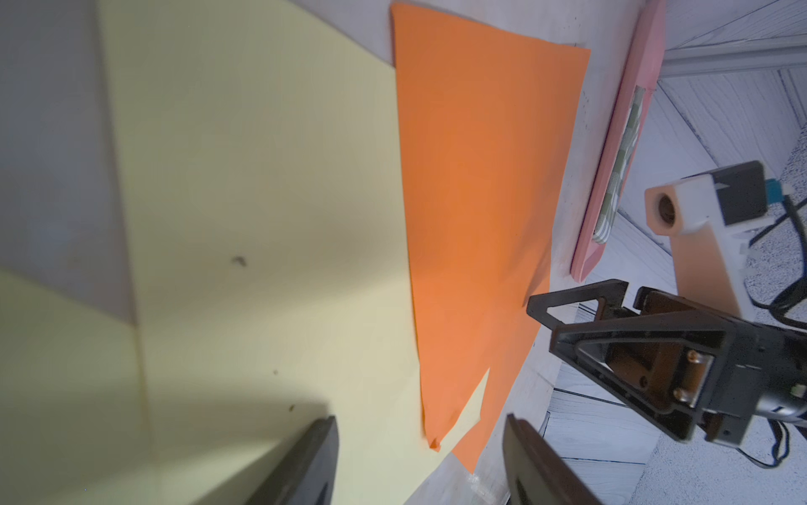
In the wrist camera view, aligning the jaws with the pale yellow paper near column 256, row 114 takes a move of 3 centimeters to the left and 9 centimeters up.
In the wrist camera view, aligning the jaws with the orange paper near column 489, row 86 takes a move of 3 centimeters to the right and 10 centimeters up.
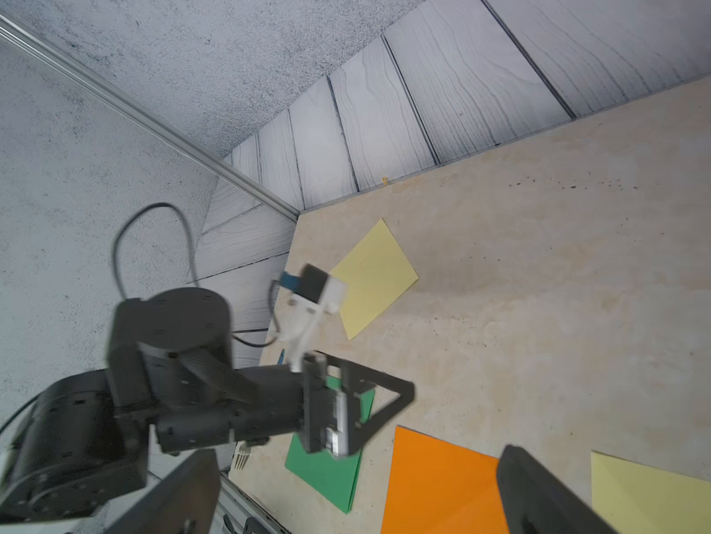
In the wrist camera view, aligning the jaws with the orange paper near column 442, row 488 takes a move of 11 centimeters to the right and 34 centimeters down.
